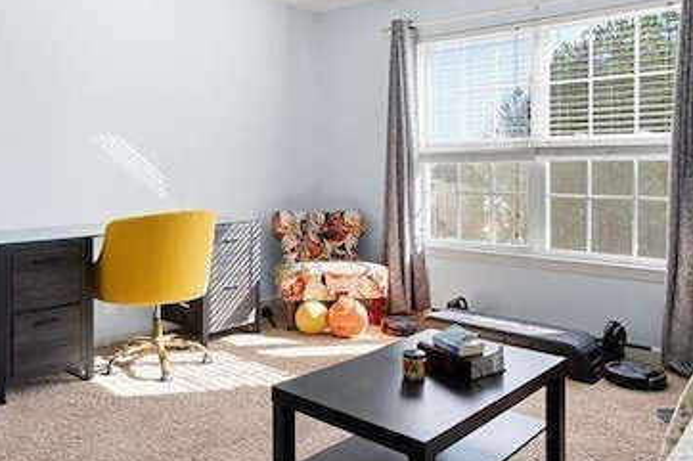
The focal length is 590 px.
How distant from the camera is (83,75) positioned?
3.46 meters

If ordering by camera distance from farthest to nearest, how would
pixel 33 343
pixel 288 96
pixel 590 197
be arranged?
pixel 288 96
pixel 590 197
pixel 33 343

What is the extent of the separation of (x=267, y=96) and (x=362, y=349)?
2.15 meters

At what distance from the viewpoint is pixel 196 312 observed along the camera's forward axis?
379 centimetres

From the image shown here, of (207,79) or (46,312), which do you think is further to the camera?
(207,79)

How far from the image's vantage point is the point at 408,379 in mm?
1983

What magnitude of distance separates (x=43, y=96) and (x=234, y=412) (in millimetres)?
2114

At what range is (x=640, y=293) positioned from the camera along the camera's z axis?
3.68 metres

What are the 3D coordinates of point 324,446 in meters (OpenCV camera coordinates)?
(-0.10, 0.86, 2.47)

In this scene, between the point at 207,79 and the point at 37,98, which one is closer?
the point at 37,98

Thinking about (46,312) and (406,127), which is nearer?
(46,312)

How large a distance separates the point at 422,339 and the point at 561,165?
2111 mm

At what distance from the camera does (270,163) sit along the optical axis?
473 centimetres

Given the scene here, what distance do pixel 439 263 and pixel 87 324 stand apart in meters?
2.48

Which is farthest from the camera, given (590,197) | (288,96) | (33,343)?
(288,96)

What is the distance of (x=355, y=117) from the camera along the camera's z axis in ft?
15.9

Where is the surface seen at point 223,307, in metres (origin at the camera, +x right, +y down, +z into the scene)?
(-0.82, 0.49, 3.89)

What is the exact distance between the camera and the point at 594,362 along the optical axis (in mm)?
3343

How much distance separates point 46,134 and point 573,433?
3.14 metres

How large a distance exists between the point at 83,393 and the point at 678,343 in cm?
314

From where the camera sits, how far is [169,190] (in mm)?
4040

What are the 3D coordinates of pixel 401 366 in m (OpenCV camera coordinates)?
(0.18, 0.46, 2.13)

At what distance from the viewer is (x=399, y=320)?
13.8 ft
